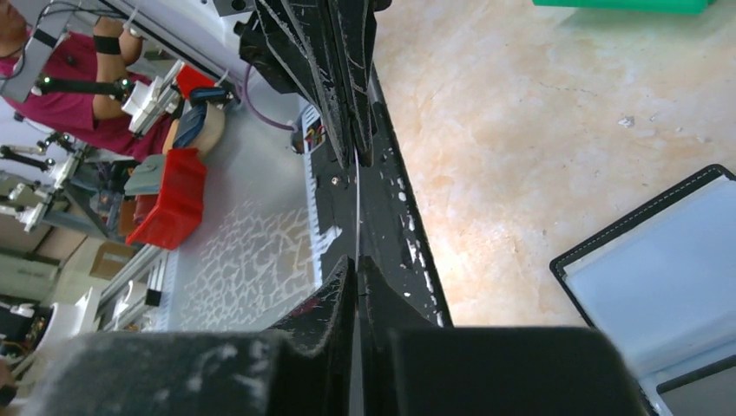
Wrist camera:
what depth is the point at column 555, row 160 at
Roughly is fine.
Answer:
11 inches
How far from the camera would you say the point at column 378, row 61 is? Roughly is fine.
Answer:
19 inches
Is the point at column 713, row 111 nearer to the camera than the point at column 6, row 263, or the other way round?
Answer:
The point at column 713, row 111
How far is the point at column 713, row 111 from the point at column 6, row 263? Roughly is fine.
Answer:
265 inches
